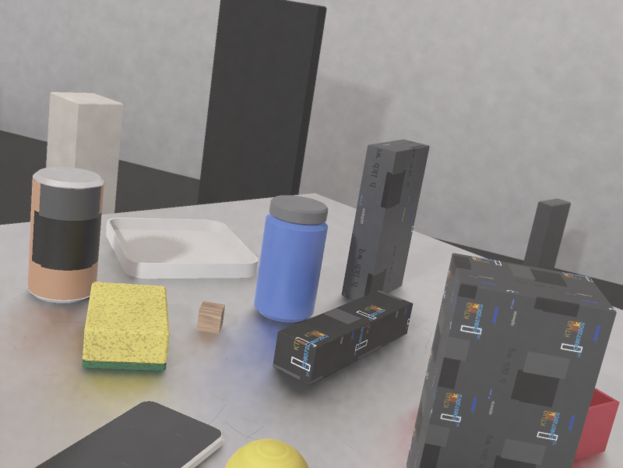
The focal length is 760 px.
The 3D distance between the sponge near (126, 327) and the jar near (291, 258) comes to 19.0cm.
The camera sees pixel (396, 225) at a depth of 87.3cm.
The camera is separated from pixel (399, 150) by 82.2cm.
